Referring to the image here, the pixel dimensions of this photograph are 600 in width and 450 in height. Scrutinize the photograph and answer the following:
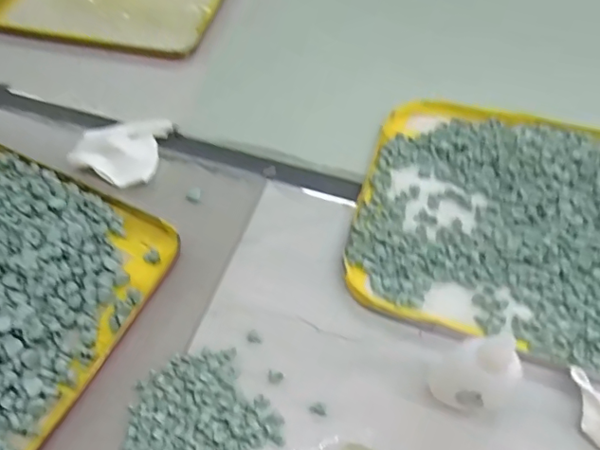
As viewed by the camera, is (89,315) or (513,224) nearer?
(89,315)

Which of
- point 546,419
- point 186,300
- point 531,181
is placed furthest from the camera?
point 531,181

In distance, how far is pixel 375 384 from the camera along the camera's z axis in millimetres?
356

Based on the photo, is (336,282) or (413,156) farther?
(413,156)

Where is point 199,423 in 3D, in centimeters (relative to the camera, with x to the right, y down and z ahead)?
(-6.2, 12.2, 33.1)

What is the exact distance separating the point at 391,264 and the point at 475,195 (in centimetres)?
9.6

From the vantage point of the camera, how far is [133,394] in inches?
13.49

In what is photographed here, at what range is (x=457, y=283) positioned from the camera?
39.4cm

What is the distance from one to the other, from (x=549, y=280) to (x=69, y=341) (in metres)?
0.328

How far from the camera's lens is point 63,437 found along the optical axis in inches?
12.89

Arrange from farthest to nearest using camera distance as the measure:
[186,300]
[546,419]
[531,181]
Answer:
[531,181] → [186,300] → [546,419]

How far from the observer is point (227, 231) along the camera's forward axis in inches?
16.49

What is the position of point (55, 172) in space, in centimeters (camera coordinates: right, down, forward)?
(-20.4, -4.3, 43.4)

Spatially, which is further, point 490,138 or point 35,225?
point 490,138

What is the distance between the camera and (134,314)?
36.5cm

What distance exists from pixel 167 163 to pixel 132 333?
0.156 meters

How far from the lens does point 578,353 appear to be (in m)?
0.364

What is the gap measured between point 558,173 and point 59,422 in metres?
0.389

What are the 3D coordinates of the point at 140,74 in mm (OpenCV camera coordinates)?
(-160, -151, 533)

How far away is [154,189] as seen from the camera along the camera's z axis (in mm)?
436

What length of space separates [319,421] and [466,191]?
20.9cm

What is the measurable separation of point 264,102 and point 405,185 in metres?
0.162

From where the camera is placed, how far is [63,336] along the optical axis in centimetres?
35.7
